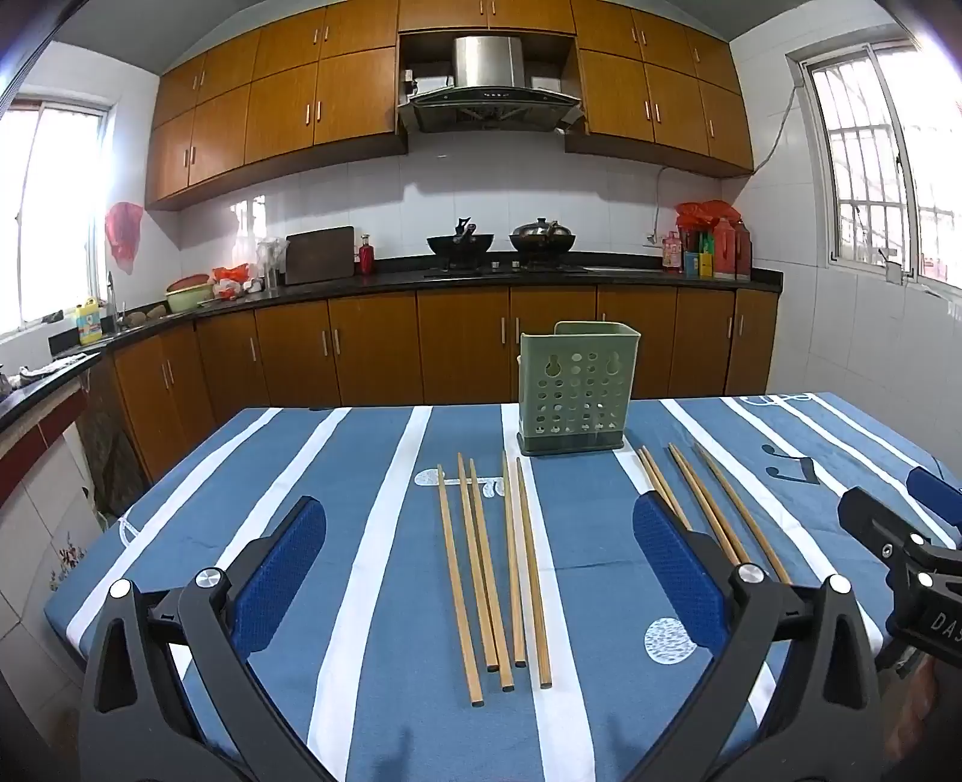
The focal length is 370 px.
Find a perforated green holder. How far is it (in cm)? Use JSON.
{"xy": [576, 373], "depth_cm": 39.2}
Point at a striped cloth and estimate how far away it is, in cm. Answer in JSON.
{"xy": [362, 669], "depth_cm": 17.5}
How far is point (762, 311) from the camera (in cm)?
155.5
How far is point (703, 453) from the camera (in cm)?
39.3
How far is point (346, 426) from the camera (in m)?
0.51
